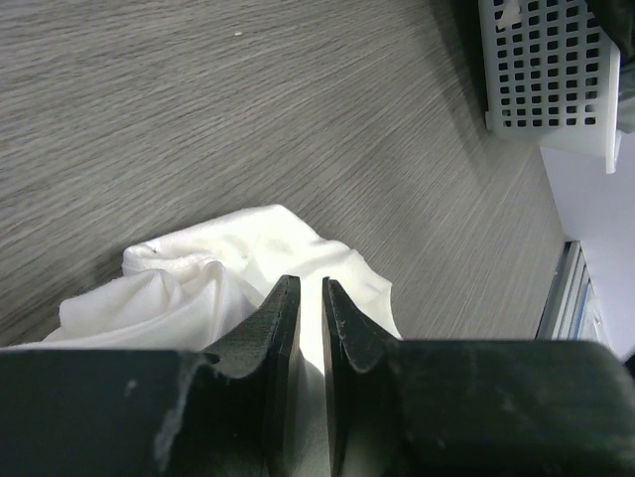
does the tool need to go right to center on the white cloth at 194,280 No.
